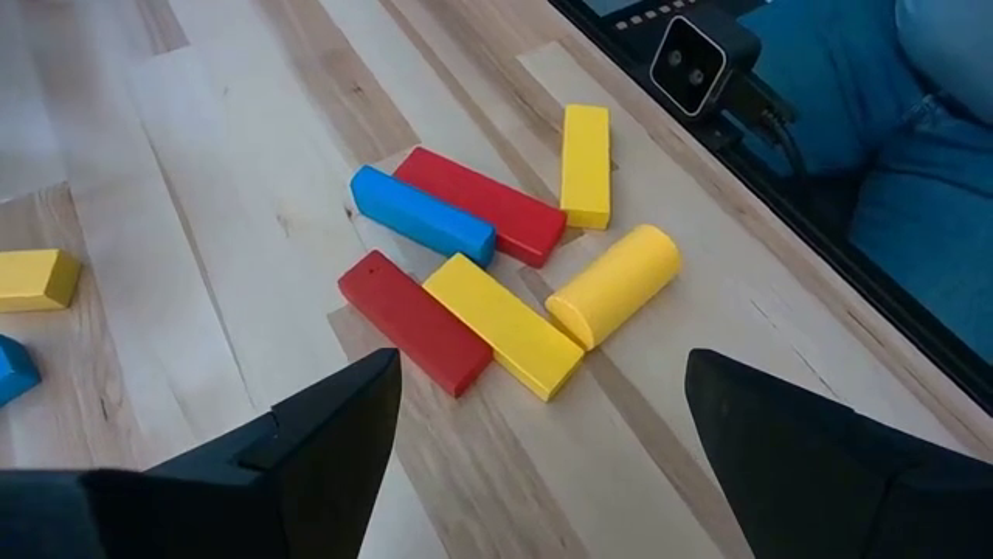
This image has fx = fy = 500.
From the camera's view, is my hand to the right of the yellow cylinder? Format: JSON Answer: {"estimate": false}
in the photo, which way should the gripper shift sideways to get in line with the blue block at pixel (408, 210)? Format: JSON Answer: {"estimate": "left"}
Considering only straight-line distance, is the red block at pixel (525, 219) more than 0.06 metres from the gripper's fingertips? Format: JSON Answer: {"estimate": true}
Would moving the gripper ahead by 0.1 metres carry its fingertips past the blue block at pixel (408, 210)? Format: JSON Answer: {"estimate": false}
